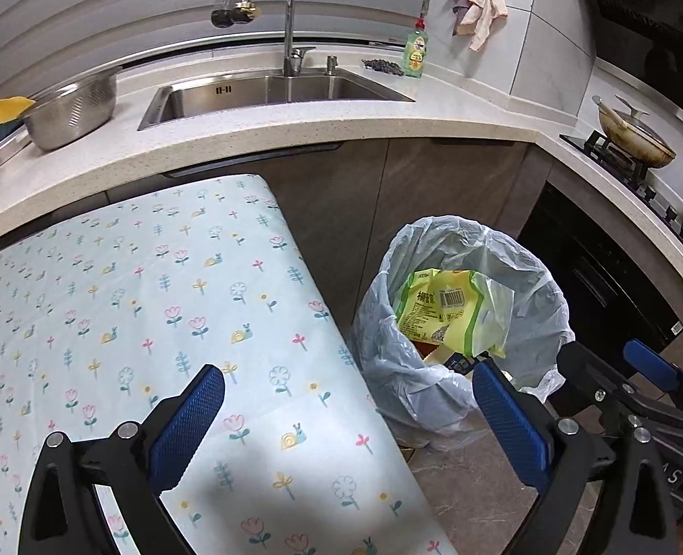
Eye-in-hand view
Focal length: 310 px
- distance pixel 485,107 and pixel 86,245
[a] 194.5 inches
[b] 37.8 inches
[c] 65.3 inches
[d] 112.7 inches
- [b] 37.8 inches
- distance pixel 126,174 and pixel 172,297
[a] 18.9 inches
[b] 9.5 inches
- [b] 9.5 inches
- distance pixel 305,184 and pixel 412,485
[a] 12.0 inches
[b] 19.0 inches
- [b] 19.0 inches
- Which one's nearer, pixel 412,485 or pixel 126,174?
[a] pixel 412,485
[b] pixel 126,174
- [a] pixel 412,485
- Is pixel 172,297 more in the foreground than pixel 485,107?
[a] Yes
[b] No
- [a] Yes
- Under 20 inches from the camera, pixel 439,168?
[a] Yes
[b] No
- [b] No
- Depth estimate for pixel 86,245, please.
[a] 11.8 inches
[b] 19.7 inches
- [a] 11.8 inches
